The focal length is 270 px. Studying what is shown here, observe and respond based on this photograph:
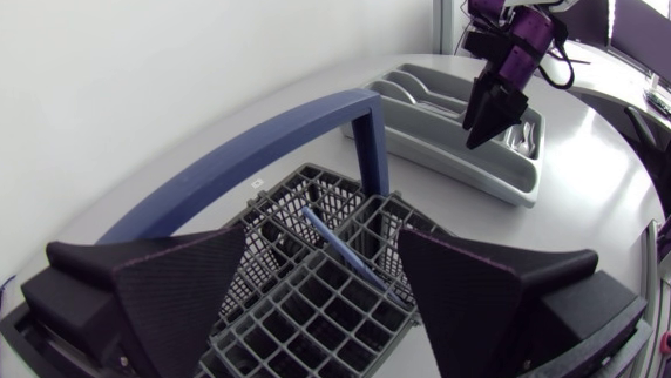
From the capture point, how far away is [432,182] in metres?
0.37

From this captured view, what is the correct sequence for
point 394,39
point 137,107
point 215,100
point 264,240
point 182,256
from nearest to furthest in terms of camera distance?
point 182,256 < point 264,240 < point 137,107 < point 215,100 < point 394,39

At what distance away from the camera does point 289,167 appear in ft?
1.39

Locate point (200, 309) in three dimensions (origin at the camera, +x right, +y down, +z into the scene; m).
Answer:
(-0.040, 0.037, 0.067)

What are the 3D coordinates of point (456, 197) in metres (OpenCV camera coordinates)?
(0.167, 0.015, 0.339)

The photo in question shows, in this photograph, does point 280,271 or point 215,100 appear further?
point 215,100

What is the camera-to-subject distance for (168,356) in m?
0.05

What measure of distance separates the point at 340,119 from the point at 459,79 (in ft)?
1.67

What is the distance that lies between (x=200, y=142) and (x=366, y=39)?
2.175ft

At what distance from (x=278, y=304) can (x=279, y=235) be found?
0.06m

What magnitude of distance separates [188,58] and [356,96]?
51.7 cm

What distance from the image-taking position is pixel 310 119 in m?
0.10

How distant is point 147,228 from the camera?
0.07 meters

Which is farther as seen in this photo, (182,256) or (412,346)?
(412,346)

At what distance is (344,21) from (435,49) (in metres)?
0.34

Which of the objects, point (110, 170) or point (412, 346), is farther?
point (110, 170)

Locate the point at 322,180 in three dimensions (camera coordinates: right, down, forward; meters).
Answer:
(-0.011, -0.007, 0.223)

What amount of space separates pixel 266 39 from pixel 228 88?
0.521 feet

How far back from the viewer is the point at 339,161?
0.42 metres

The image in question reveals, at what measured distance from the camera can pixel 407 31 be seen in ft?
3.18

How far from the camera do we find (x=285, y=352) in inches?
4.74

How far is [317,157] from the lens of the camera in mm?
432

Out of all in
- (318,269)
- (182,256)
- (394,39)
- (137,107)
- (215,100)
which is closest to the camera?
(182,256)
